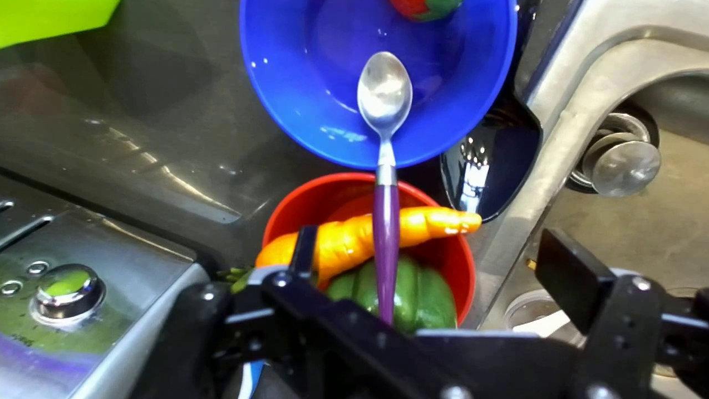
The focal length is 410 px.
The camera is separated from the orange carrot at (343, 244) by 238 millimetres.
In camera coordinates, the red bowl at (468, 288) has a depth of 254 millimetres.
The spot at pixel (122, 373) is at a depth of 238 millimetres.
The estimated depth of the green pepper at (427, 300) from the camera is 241 millimetres.
Of the blue bowl at (328, 118) and the spoon at (387, 221), the camera is closer to the spoon.
In this image, the depth of the spot at pixel (206, 228) is roughly 337 millimetres.
The spot at pixel (549, 302) has a depth from the camera of 437 millimetres.
